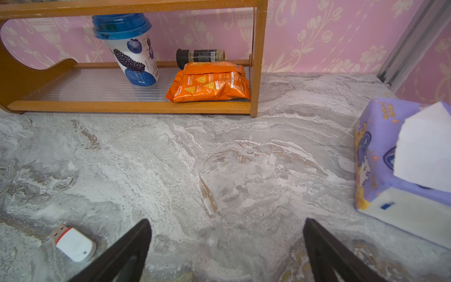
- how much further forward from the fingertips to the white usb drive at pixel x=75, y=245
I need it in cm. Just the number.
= 3.2
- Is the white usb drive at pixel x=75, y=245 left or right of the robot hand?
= left
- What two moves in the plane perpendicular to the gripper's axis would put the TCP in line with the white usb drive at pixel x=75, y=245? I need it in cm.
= left by 15.0; down by 7.1
